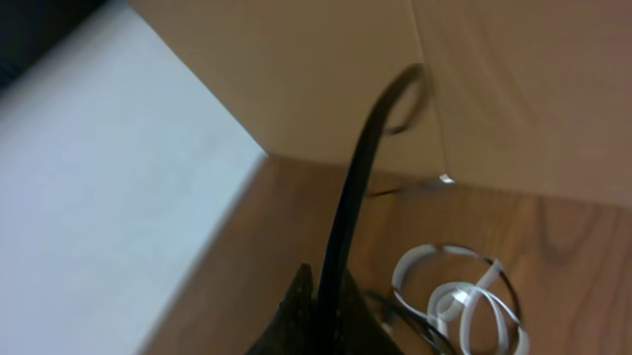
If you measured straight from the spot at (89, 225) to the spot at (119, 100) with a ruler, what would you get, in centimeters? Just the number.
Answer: 19.2
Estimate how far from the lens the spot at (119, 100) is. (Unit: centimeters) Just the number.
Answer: 47.9
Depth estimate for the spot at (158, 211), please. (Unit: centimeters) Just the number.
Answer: 55.6
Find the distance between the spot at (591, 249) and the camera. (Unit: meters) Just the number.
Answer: 0.384
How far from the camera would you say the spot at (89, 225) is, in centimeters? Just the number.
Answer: 47.0
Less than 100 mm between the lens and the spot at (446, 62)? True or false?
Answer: false
